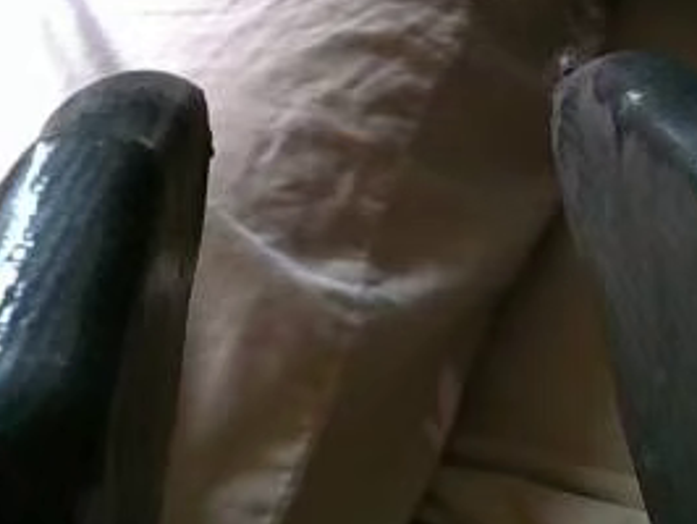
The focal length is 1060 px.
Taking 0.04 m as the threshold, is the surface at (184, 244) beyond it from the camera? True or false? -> true
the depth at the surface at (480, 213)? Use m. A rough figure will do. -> 0.35 m
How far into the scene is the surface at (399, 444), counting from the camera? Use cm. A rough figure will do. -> 30 cm
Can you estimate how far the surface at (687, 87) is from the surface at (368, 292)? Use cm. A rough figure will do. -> 21 cm
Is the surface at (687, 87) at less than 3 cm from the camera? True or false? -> false
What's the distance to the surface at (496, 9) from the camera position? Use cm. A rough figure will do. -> 38 cm
